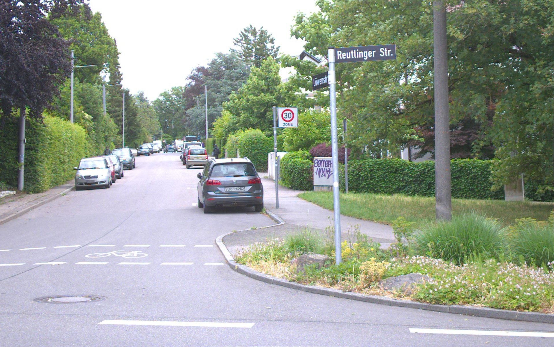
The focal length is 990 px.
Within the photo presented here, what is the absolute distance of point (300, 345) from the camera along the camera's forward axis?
8.82 meters

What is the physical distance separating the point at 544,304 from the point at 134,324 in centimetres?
420

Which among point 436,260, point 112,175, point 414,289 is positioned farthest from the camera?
point 112,175

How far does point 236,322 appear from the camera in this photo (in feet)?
32.8

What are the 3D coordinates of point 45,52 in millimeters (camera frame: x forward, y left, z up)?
(37838, 8798, 4447)

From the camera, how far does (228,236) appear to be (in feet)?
70.2

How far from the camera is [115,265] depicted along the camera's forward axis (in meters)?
16.1

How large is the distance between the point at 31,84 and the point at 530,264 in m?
29.9

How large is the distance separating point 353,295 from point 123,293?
2.94 m

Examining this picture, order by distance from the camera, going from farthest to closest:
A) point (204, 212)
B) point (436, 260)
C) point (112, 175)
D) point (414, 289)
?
point (112, 175) > point (204, 212) > point (436, 260) > point (414, 289)

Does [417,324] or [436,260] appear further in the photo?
[436,260]

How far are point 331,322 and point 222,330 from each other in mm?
1234

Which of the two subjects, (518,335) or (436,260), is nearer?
(518,335)

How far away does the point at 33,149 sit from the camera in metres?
43.8

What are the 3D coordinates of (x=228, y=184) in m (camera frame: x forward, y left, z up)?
(28.18, 1.34, -0.39)

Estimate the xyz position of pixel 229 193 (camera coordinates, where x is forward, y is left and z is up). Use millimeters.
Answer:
(28162, 1296, -664)

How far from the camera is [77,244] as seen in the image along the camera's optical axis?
20.4 meters

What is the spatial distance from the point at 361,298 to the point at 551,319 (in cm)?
243

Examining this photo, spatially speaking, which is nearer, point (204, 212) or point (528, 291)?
point (528, 291)

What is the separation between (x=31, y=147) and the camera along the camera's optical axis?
43.6 m

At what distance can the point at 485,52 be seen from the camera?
25.9m

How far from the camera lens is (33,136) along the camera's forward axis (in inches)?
1726

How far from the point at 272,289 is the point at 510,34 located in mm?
12413
